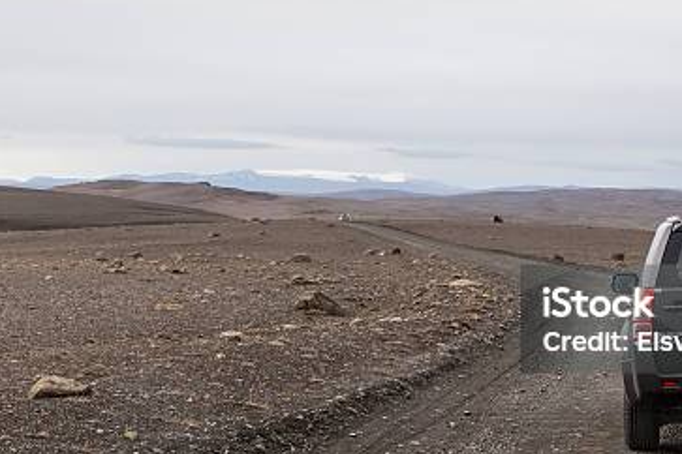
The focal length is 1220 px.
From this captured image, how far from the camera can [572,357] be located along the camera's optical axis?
17.6 metres

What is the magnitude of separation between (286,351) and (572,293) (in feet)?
48.1

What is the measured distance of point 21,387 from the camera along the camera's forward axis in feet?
39.6

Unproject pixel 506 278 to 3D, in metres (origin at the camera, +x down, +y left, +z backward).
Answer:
(1.37, -4.37, -32.25)

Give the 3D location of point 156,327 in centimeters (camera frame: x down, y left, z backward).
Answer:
(149, 273, -1848)

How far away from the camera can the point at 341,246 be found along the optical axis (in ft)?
164

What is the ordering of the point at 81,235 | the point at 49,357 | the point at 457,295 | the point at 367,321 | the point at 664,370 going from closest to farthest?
the point at 664,370 → the point at 49,357 → the point at 367,321 → the point at 457,295 → the point at 81,235

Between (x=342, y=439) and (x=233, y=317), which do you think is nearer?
(x=342, y=439)

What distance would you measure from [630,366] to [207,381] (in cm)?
491

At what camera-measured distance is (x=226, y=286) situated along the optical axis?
2683 cm

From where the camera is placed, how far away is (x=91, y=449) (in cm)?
972

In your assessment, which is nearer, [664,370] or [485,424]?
[664,370]

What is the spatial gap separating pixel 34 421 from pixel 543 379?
6.82 metres

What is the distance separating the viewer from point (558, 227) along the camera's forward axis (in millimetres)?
75464

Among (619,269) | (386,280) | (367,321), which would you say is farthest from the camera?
(619,269)

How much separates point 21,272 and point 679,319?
79.3 ft

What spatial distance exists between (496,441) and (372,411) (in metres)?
1.98

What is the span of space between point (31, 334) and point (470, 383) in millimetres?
6449

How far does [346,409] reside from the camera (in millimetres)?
12384

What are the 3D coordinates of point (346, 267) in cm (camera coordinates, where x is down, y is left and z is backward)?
(118, -17, -3598)

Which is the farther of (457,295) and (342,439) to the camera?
(457,295)

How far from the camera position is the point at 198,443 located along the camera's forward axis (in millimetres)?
10298

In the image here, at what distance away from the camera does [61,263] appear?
119 feet
